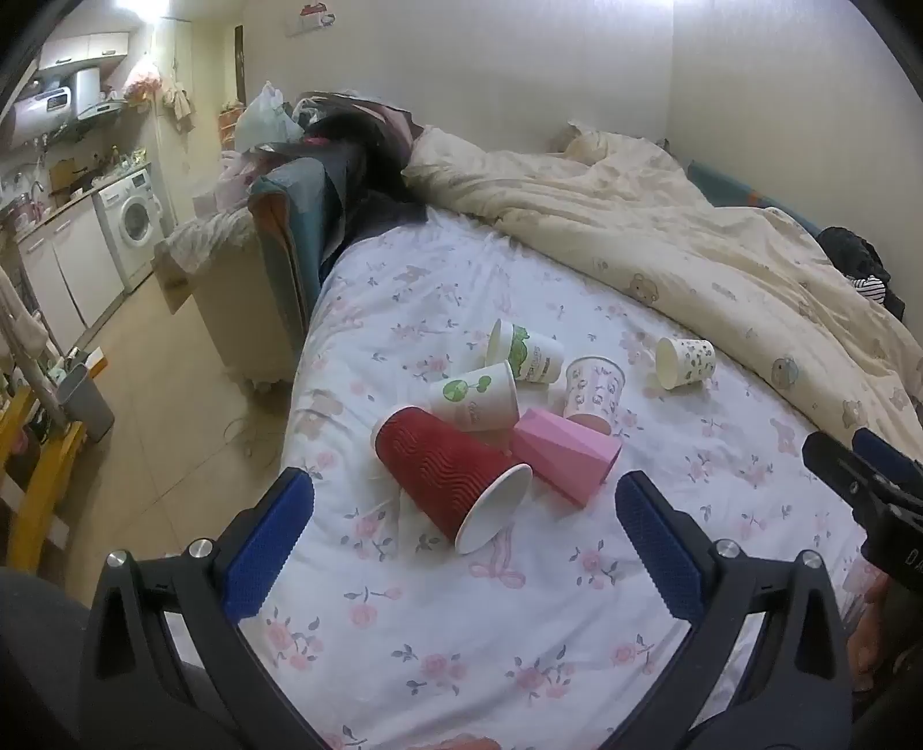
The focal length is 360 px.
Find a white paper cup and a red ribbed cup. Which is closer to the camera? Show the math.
White paper cup: pixel (684, 360), depth ≈ 38.6 cm
Red ribbed cup: pixel (440, 464), depth ≈ 25.5 cm
Depths: 25.5 < 38.6
Answer: red ribbed cup
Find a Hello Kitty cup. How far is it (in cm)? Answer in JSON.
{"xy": [594, 378], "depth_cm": 35.0}
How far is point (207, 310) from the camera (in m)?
0.726
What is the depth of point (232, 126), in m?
2.153
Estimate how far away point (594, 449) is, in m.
0.283
